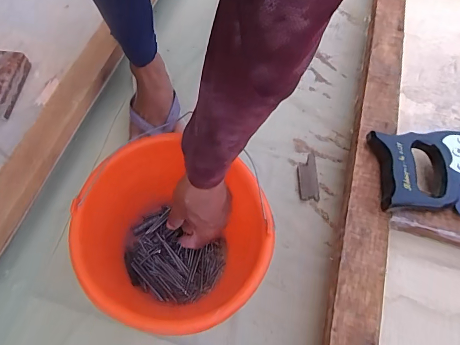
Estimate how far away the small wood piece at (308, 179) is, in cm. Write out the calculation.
Edges: (311, 152), (315, 201)
Actual span: about 8.7 cm
Span in the image = sqrt((315 - 311)^2 + (201 - 152)^2) = 49 px
Focal length: about 360 px
Distance from the camera = focal length * actual span / span in the image = 360 * 8.7 / 49 = 63.9 cm
